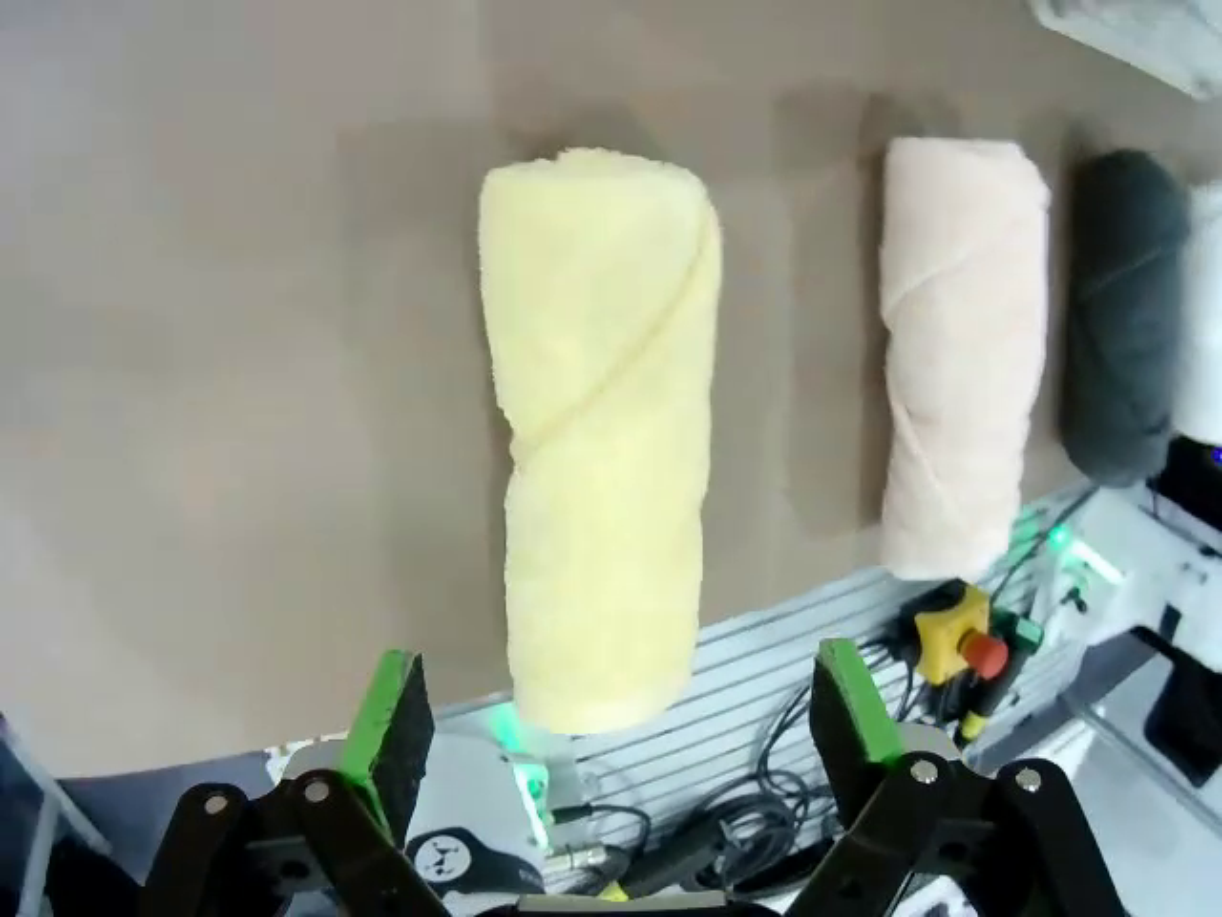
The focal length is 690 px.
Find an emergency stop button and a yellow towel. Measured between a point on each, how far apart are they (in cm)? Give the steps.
Emergency stop button: at (965, 642), depth ≈ 60.1 cm
Yellow towel: at (602, 430), depth ≈ 21.7 cm
Gap in the image plane ≈ 39.3 cm
Depth gap = 60.1 - 21.7 = 38.4 cm
Straight-line distance = √(gap in the image plane² + depth gap²) = √(39.3² + 38.4²) = 54.9 cm
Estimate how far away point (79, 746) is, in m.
0.256
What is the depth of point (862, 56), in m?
0.266
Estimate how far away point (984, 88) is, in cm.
29.4
